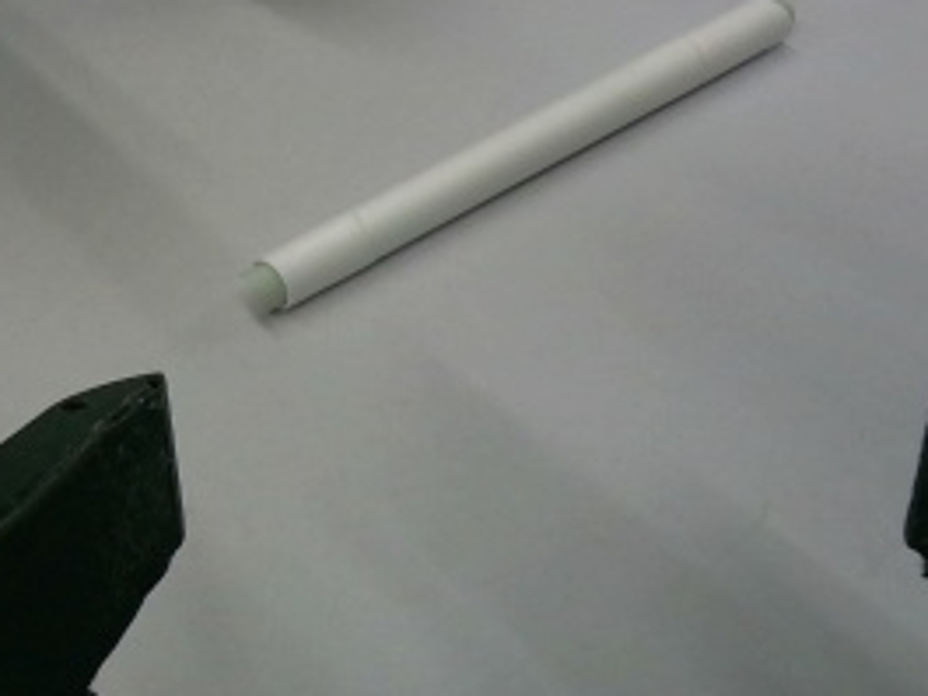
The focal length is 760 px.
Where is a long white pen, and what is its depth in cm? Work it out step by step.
Pixel: (481, 173)
Opposite edges: (250, 295), (788, 9)
Apparent size = sqrt((788 - 250)**2 + (295 - 9)**2) = 609 px
True size ~ 14.3 cm
Depth = focal length * true size / apparent size = 760 * 14.3 / 609 = 17.8 cm
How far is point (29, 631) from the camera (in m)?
0.06
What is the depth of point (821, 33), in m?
0.19
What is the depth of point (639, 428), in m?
0.14
